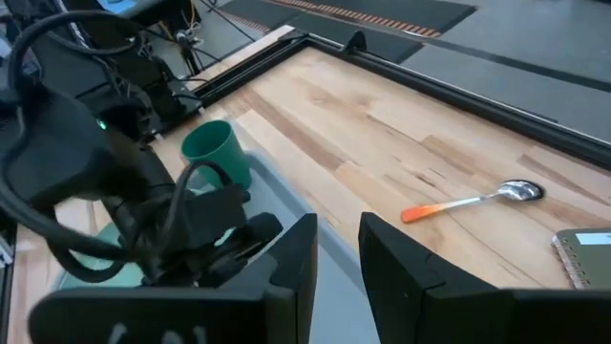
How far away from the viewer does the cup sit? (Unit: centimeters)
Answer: I'd say 48.2 centimetres.
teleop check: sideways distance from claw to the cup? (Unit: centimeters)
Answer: Around 15.8 centimetres left.
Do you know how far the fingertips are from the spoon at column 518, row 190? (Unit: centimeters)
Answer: I estimate 35.8 centimetres.
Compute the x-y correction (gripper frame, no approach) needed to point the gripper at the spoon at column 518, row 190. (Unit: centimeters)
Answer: It's 24.3 centimetres right and 9.4 centimetres down in the gripper's frame.
